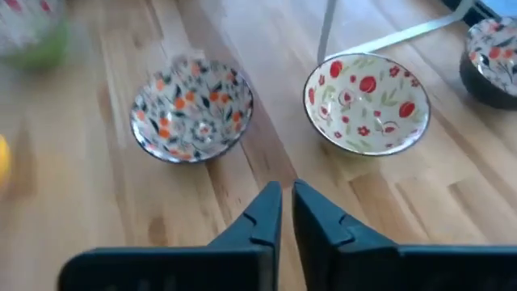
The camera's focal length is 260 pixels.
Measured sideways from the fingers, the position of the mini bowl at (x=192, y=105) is 9.4cm left.
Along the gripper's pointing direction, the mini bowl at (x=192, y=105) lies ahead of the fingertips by 21.0cm.
